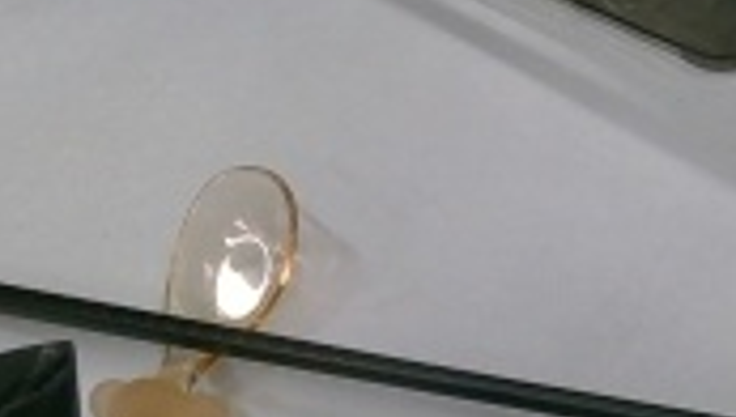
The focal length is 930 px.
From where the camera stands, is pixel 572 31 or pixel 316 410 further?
pixel 572 31

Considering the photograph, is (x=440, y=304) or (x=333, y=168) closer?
(x=440, y=304)

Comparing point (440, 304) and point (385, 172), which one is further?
point (385, 172)

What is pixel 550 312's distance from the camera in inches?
6.98

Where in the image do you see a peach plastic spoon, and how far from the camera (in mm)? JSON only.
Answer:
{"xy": [231, 253], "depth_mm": 203}

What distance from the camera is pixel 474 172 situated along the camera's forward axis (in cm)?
21.0

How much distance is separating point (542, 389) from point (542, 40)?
0.374ft

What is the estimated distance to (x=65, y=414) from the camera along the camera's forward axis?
81 millimetres

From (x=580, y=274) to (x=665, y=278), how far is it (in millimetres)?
17

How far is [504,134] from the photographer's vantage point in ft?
0.718

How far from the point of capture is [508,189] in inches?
8.06

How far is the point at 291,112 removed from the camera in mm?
237

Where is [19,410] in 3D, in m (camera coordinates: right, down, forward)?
(-0.027, 0.016, 0.073)

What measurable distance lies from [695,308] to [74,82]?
6.97 inches

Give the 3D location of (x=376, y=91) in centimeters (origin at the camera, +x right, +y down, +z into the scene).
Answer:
(0.3, -2.9, 23.8)

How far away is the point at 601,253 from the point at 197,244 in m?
0.087

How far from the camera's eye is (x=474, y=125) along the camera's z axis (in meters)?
0.222

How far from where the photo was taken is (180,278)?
0.199 m
